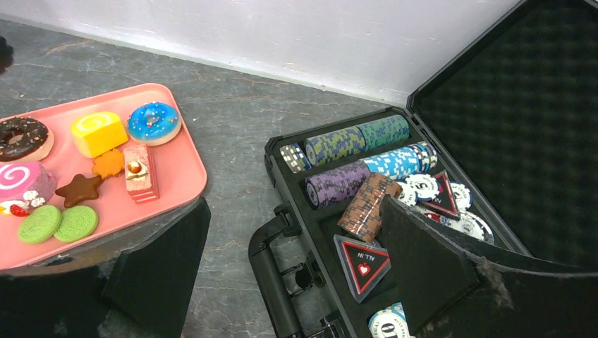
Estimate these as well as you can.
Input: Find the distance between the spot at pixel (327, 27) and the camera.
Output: About 18.0 in.
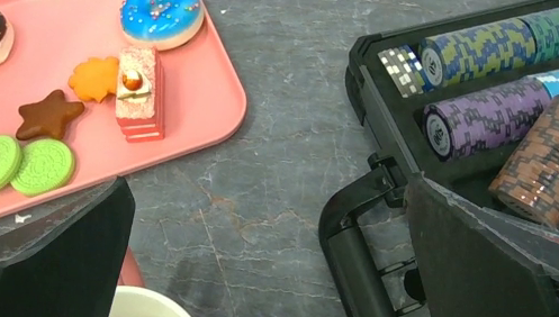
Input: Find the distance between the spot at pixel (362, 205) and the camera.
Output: About 11.8 in.
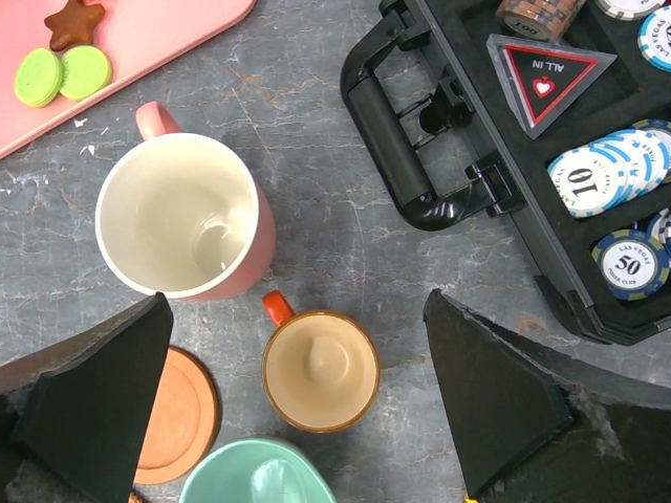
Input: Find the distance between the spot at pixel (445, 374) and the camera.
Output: About 5.2 in.
